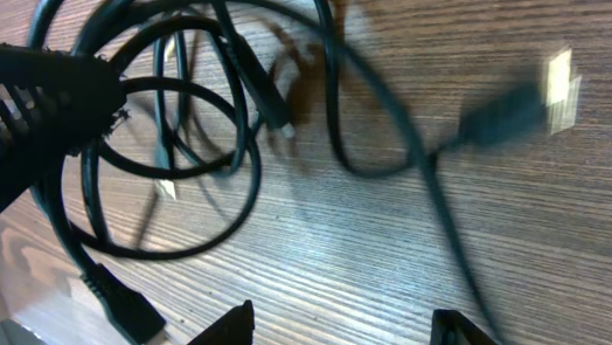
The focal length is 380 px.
[request] how long is the thing, the gold-tipped plug at pixel (x=563, y=80)
Give it in cm. Round it. Return JSON.
[reply] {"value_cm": 3}
[request] In this picture, how far from the camera is the gold-tipped plug at pixel (x=563, y=80), in cm? Round it. Return JSON.
[reply] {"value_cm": 13}
